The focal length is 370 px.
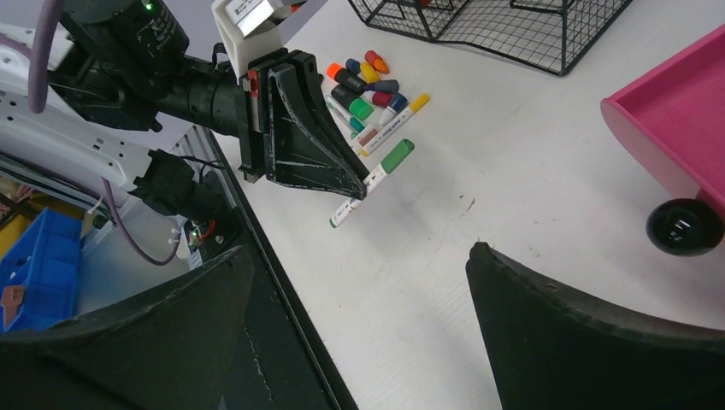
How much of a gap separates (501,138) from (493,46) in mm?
153

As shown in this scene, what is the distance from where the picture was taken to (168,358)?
83mm

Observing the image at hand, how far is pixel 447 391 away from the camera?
1.115ft

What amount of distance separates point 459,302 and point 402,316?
64mm

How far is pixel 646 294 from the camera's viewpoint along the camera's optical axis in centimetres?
29.7

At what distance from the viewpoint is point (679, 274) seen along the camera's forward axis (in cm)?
29.3

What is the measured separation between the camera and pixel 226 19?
235 millimetres

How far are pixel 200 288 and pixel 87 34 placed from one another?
25.8 centimetres

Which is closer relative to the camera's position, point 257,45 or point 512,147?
point 257,45

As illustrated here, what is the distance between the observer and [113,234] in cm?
81.8

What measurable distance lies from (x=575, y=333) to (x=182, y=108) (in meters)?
0.329

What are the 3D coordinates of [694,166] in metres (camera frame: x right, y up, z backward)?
(0.190, 0.024, -0.210)

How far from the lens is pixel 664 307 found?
0.288 m

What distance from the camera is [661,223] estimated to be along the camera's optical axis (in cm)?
18.9

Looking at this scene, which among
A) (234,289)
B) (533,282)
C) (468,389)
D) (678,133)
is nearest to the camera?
(533,282)

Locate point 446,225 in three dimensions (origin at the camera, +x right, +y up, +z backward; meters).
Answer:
(0.094, -0.020, -0.415)

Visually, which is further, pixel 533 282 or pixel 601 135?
pixel 601 135

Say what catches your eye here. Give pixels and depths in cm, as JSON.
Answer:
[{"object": "desk", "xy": [513, 154], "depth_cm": 41.1}, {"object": "open pink drawer", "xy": [675, 111], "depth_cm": 22.3}]
